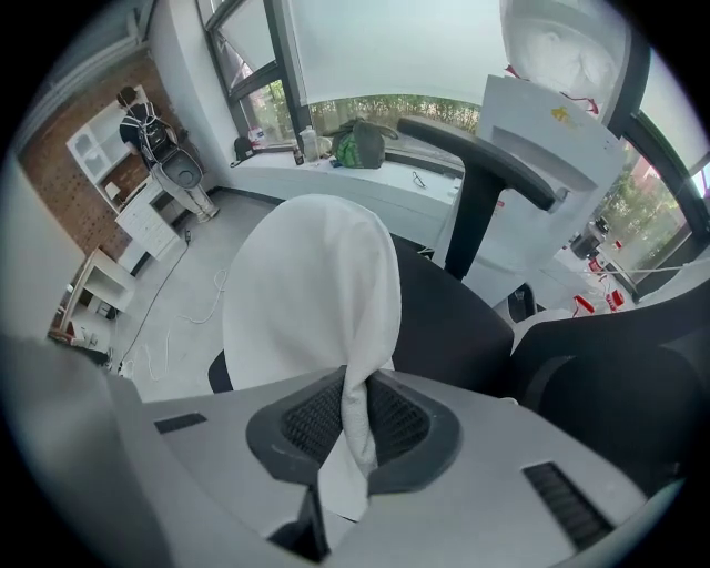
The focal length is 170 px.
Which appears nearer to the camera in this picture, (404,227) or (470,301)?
(470,301)

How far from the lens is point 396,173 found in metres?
0.779

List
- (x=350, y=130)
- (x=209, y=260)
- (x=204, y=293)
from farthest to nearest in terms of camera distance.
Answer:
1. (x=209, y=260)
2. (x=204, y=293)
3. (x=350, y=130)

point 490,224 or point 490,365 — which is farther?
point 490,224

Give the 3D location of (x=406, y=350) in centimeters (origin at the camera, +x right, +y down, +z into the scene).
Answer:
(8.6, 11.5, 28.2)

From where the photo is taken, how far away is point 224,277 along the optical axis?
102.1cm

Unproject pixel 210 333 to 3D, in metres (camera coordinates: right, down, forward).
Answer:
(-0.926, 0.299, 0.826)

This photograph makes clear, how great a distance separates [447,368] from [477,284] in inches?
14.85

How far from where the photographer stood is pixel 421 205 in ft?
2.325

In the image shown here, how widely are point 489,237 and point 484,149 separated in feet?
0.977

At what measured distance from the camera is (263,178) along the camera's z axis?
1156mm

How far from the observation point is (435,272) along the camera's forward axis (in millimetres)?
340

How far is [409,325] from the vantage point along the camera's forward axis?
0.983 ft

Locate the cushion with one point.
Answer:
[312, 288]

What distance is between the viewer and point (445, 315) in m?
0.304

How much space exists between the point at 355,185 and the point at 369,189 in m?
0.088

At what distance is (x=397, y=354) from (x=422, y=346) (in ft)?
0.155

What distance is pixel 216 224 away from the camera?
1363 mm
